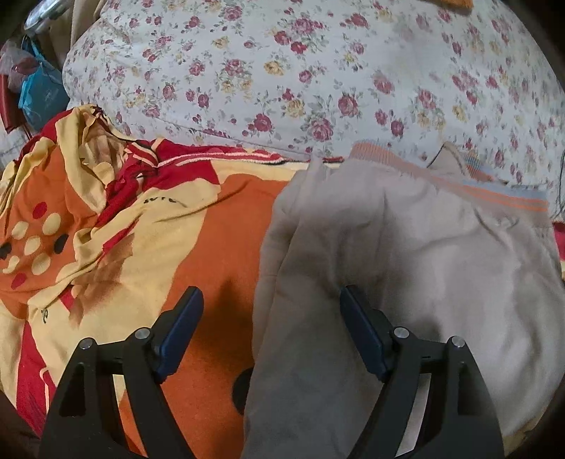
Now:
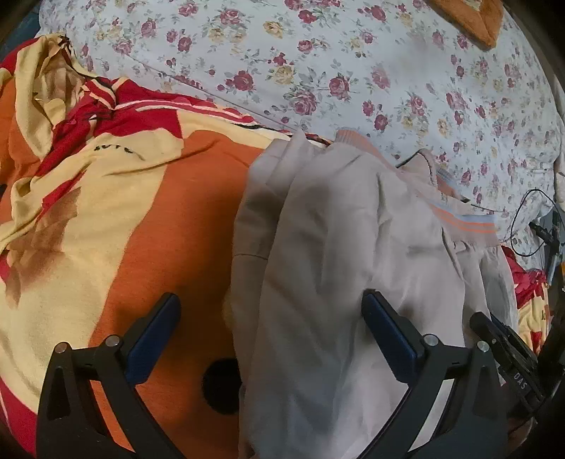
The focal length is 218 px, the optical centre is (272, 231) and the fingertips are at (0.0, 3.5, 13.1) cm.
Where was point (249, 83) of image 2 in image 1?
[268, 124]
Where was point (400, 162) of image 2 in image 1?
[429, 162]
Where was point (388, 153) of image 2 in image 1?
[414, 156]
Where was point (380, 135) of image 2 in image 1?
[400, 141]
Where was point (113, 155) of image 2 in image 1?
[160, 205]
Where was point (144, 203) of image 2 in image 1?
[189, 242]
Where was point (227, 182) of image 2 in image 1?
[261, 215]
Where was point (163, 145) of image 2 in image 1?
[202, 192]
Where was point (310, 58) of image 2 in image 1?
[313, 86]
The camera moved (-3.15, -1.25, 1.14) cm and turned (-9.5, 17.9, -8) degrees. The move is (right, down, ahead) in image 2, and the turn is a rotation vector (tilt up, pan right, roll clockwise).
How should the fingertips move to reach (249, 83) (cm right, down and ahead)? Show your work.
In image 1: (268, 124)
Lens distortion: too large to triangulate
Estimated depth ≈ 20.8 cm
Right of the camera ≈ -2.7 cm
Down from the camera ≈ -17.0 cm
From the fingertips = (right, down, depth) - fingertips = (-2.7, -17.0, 20.8) - (0.0, 3.5, 13.1) = (-2.7, -20.5, 7.7) cm
If I closed now, would that point be between the fingertips? no
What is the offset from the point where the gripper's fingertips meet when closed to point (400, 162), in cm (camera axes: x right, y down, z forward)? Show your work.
In image 1: (429, 162)
Lens distortion: too large to triangulate
Estimated depth ≈ 25.3 cm
Right of the camera ≈ 17.8 cm
Down from the camera ≈ -9.5 cm
From the fingertips = (right, down, depth) - fingertips = (17.8, -9.5, 25.3) - (0.0, 3.5, 13.1) = (17.8, -13.0, 12.2) cm
If I closed now, would that point be between the fingertips? no
